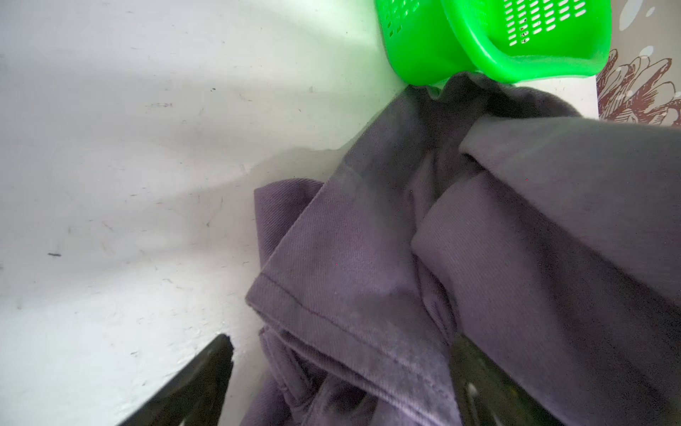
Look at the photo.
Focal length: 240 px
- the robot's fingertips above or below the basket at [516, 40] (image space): below
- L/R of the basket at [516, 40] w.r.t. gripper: right
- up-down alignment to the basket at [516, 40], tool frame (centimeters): up 12.9
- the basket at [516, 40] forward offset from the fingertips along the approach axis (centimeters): 29.3
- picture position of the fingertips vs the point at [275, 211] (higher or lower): lower
